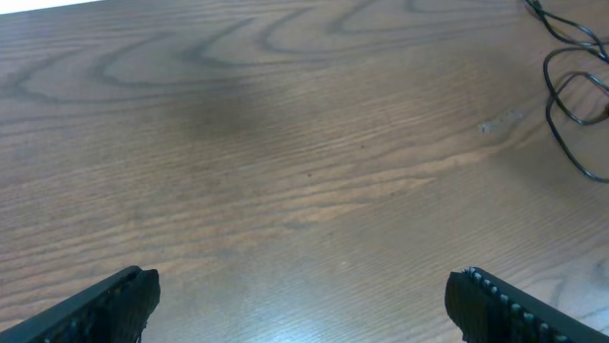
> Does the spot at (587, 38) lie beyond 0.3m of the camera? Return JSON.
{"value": true}
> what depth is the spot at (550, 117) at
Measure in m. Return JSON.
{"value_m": 0.481}
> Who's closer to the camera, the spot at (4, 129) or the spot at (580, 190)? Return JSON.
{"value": "spot at (4, 129)"}
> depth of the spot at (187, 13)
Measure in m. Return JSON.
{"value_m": 0.415}
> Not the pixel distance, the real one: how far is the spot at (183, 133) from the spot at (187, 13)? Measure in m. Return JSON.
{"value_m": 0.168}
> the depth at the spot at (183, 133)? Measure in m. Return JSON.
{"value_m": 0.372}
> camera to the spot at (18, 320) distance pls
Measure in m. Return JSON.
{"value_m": 0.296}
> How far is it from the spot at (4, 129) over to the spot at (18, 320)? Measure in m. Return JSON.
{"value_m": 0.195}
